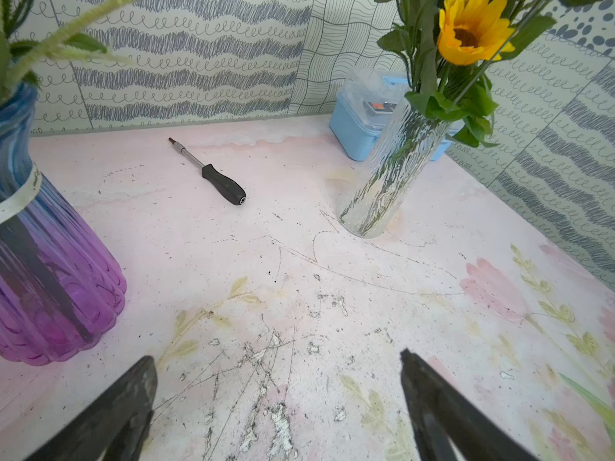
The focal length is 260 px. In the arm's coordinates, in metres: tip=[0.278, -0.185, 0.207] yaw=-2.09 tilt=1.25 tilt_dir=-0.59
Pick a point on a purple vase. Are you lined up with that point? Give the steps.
Purple vase: at (13, 259)
Where the gripper would land if it went straight down: (238, 442)
Error right in the image: about -0.156 m
Error up in the image: about 0.067 m
Image right, in the arm's axes = (cos(yaw), sin(yaw)) = (cos(-2.09), sin(-2.09)) = (-0.496, -0.868)
Image up, in the arm's axes = (-sin(yaw), cos(yaw)) = (0.868, -0.496)
Move = error right * image right + error up * image up = -0.156 * (-0.496, -0.868) + 0.067 * (0.868, -0.496) = (0.136, 0.102) m
Target = tip + move = (0.278, -0.185) + (0.136, 0.102) = (0.414, -0.083) m
Distance to move = sqrt(0.136^2 + 0.102^2) = 0.170 m
Lined up (within 0.02 m)? 0.170 >= 0.02, so no
